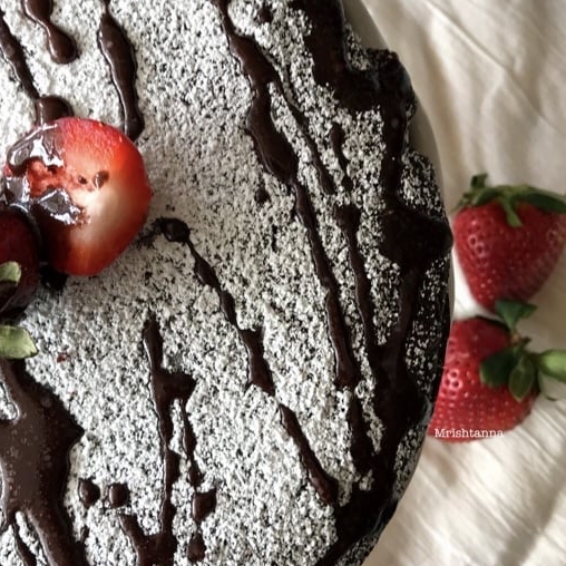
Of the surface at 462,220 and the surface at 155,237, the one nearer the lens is the surface at 155,237.
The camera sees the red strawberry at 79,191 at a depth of 35.2 centimeters.
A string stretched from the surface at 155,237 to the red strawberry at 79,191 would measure 3.1 centimeters.
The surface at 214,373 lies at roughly 37.5 centimeters from the camera.
